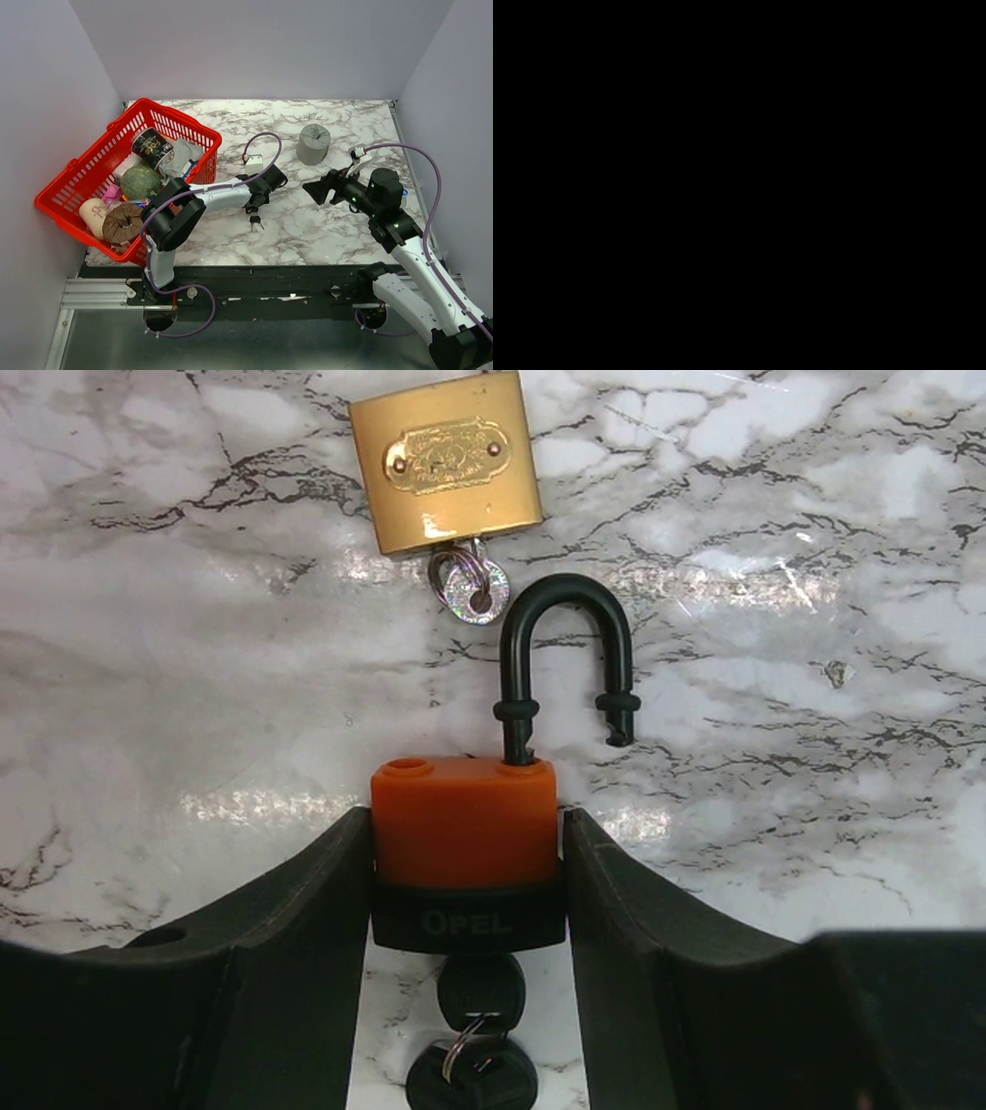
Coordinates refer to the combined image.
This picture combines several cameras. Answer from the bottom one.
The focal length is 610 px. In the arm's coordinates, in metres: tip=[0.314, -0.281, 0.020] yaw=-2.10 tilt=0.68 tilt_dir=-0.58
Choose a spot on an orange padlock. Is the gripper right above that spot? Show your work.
Orange padlock: at (464, 821)
Spot straight below the gripper: (471, 823)
Error right in the picture ≈ -0.002 m
Error up in the picture ≈ 0.005 m
Picture right, in the arm's axes = (cos(yaw), sin(yaw)) = (cos(-2.10), sin(-2.10)) = (-0.505, -0.863)
Picture up, in the arm's axes = (-sin(yaw), cos(yaw)) = (0.863, -0.505)
Move = error right × picture right + error up × picture up = -0.002 × (-0.505, -0.863) + 0.005 × (0.863, -0.505) = (0.005, -0.001) m
New position = tip + move = (0.314, -0.281) + (0.005, -0.001) = (0.319, -0.282) m
Distance to move = √(0.005² + (-0.001)²) = 0.005 m
Lined up (within 0.02 m)? 0.005 < 0.02, so yes
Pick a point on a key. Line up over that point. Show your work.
Key: at (481, 992)
Spot straight below the gripper: (471, 823)
Error right in the picture ≈ 0.001 m
Error up in the picture ≈ -0.042 m
Picture right, in the arm's axes = (cos(yaw), sin(yaw)) = (cos(-2.10), sin(-2.10)) = (-0.505, -0.863)
Picture up, in the arm's axes = (-sin(yaw), cos(yaw)) = (0.863, -0.505)
Move = error right × picture right + error up × picture up = 0.001 × (-0.505, -0.863) + (-0.042) × (0.863, -0.505) = (-0.037, 0.020) m
New position = tip + move = (0.314, -0.281) + (-0.037, 0.020) = (0.277, -0.261) m
Distance to move = √((-0.037)² + 0.020²) = 0.042 m
Already lined up (within 0.02 m)? 0.042 ≥ 0.02, so no
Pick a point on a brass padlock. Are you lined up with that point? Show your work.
Brass padlock: at (449, 463)
Spot straight below the gripper: (471, 823)
Error right in the picture ≈ -0.004 m
Error up in the picture ≈ 0.081 m
Picture right, in the arm's axes = (cos(yaw), sin(yaw)) = (cos(-2.10), sin(-2.10)) = (-0.505, -0.863)
Picture up, in the arm's axes = (-sin(yaw), cos(yaw)) = (0.863, -0.505)
Move = error right × picture right + error up × picture up = -0.004 × (-0.505, -0.863) + 0.081 × (0.863, -0.505) = (0.072, -0.037) m
New position = tip + move = (0.314, -0.281) + (0.072, -0.037) = (0.386, -0.318) m
Distance to move = √(0.072² + (-0.037)²) = 0.081 m
Lined up (within 0.02 m)? 0.081 ≥ 0.02, so no
